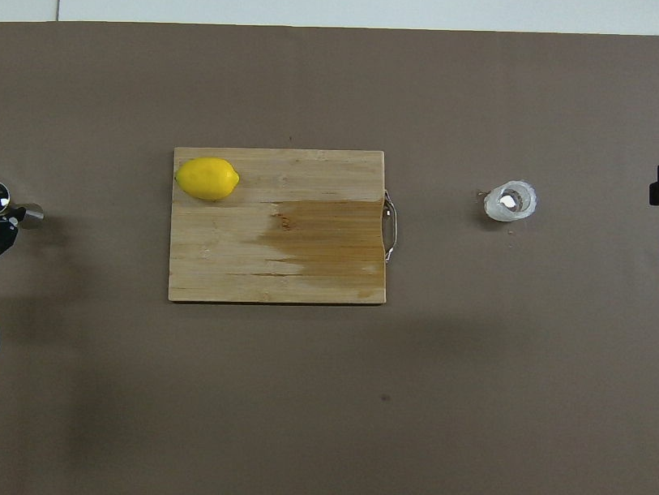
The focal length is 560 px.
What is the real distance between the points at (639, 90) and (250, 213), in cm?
67.9
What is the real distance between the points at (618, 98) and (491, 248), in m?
0.339
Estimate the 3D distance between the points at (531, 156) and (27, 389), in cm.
86.7
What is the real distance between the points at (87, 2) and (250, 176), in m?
0.411
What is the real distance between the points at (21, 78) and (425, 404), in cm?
83.4
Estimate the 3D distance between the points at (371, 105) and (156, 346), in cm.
52.1
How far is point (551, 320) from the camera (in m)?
0.863
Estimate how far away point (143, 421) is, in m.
0.844
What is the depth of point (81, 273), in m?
0.870
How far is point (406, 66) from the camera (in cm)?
92.7
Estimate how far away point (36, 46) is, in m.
0.927
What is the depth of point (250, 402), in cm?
84.9
